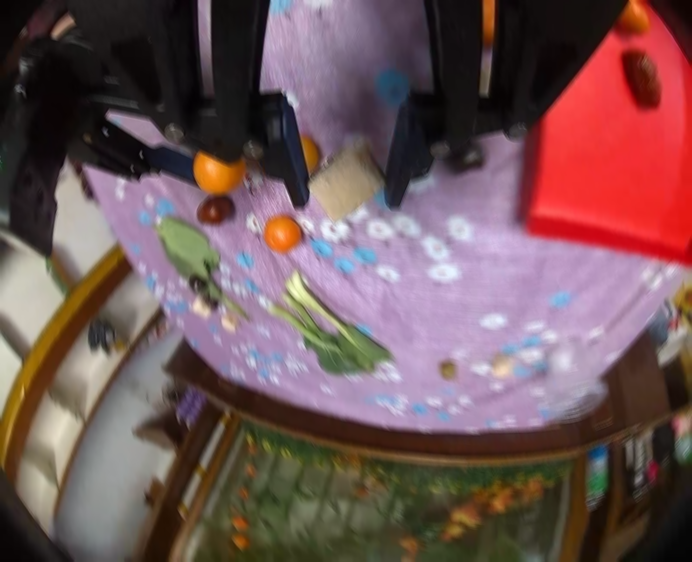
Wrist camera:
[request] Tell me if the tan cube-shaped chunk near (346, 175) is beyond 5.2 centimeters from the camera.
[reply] yes
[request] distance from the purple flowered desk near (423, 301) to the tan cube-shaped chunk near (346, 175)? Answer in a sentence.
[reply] The distance from the purple flowered desk near (423, 301) to the tan cube-shaped chunk near (346, 175) is 18.4 centimeters.
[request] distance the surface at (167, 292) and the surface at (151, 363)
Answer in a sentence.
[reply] The distance of the surface at (167, 292) from the surface at (151, 363) is about 131.9 centimeters.
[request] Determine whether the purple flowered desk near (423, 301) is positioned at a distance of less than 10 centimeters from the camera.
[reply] no
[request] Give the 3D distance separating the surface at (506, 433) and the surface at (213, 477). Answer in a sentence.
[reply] The distance separating the surface at (506, 433) and the surface at (213, 477) is roughly 145.8 centimeters.
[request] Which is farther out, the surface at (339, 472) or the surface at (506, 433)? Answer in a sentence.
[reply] Comparing the surface at (339, 472) with the surface at (506, 433), the object at greater depth is the surface at (339, 472).
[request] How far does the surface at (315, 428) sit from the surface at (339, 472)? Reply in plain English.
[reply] Straight-line distance, the surface at (339, 472) to the surface at (315, 428): 25.4 centimeters.
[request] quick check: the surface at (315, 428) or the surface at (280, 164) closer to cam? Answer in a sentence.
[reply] Of the surface at (315, 428) and the surface at (280, 164), the lower depth value goes to the surface at (280, 164).
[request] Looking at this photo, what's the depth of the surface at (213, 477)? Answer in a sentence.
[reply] Seen from the camera, the surface at (213, 477) lies at a depth of 94.9 centimeters.
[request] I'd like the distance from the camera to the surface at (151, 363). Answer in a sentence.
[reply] The depth of the surface at (151, 363) is 125.4 centimeters.
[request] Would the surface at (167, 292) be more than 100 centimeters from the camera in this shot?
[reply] no
